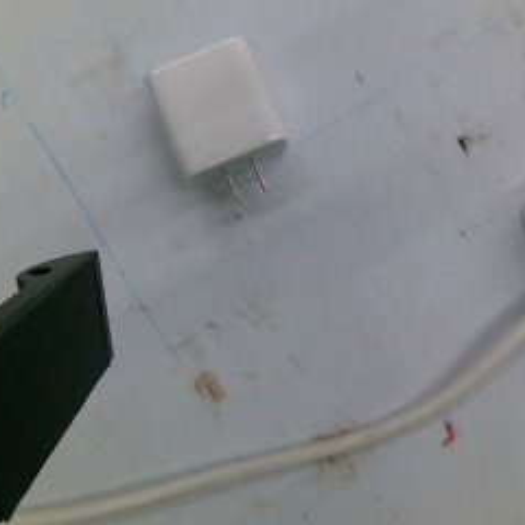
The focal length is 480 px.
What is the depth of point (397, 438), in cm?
21.9
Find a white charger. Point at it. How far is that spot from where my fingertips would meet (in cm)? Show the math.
Where the fingertips would meet: at (331, 294), depth: about 11.4 cm
White charger: at (224, 130), depth: about 19.7 cm
Forward = object depth - fingertip depth = 19.7 - 11.4 = 8.3 cm
Right of the fingertips: about -3.7 cm
Down from the fingertips: about -6.2 cm
Straight-line distance = sqrt(forward^2 + right^2 + down^2) = sqrt(8.3^2 + (-3.7)^2 + (-6.2)^2) = 11.0 cm
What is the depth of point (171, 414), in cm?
21.9
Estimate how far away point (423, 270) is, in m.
0.222
